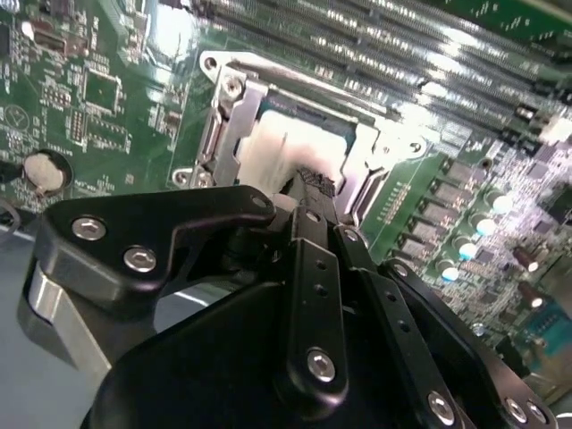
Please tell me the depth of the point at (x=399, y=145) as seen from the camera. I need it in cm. 15 centimetres, roughly.
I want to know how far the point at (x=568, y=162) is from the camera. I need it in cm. Depth: 15 centimetres.
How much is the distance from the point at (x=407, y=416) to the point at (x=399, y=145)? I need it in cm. About 11 centimetres apart.
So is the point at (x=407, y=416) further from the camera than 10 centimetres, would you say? no
